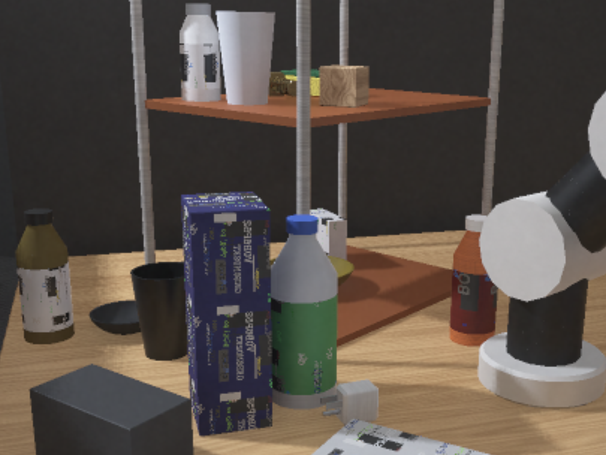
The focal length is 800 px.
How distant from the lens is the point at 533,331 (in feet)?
2.572

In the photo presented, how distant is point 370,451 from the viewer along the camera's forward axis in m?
0.669

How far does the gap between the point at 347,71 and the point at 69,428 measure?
1.643ft

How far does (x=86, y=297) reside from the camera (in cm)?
111.2

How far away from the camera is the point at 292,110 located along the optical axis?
0.912 meters

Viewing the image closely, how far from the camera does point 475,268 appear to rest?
0.906 m

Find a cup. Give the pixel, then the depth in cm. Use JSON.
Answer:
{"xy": [162, 309], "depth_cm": 87.7}

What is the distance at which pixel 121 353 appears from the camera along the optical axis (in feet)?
3.017

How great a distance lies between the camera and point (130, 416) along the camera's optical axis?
25.03 inches

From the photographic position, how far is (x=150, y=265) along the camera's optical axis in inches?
36.37

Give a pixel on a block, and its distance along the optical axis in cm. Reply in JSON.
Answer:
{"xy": [344, 86], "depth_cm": 94.2}

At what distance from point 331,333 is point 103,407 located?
228 millimetres

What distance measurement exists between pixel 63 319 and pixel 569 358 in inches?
22.42

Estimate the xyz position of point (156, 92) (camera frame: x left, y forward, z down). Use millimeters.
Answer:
(235, 1324, -217)

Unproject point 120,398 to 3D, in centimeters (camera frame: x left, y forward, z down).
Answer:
(14.9, 66.7, 14.0)
